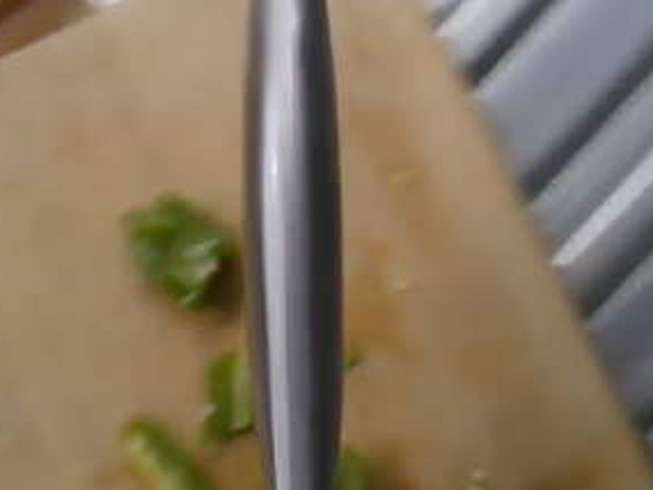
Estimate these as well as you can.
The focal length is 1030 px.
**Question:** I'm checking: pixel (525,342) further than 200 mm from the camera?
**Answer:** yes

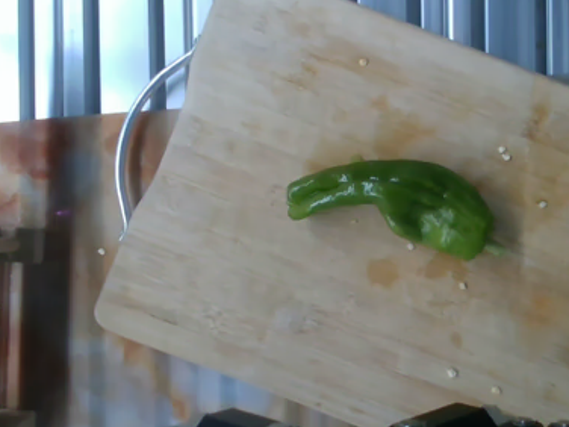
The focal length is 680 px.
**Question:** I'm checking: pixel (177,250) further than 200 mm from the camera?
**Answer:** yes

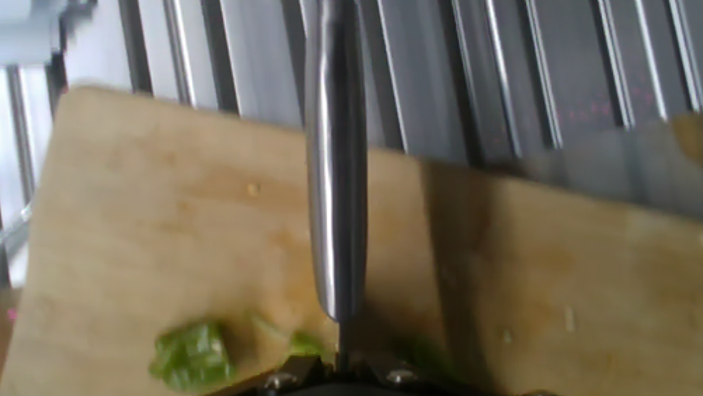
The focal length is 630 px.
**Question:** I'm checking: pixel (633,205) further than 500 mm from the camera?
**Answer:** no

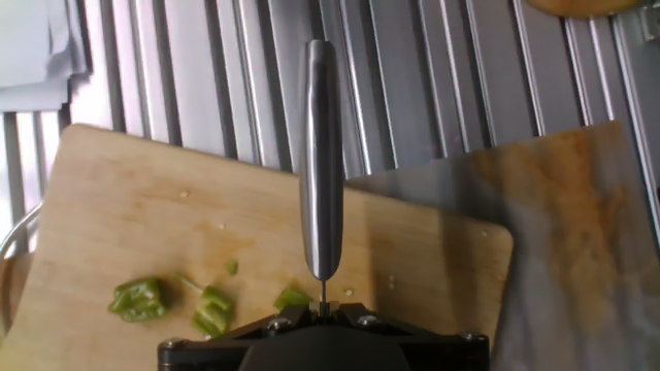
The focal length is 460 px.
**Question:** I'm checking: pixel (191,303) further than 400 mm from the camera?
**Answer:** no

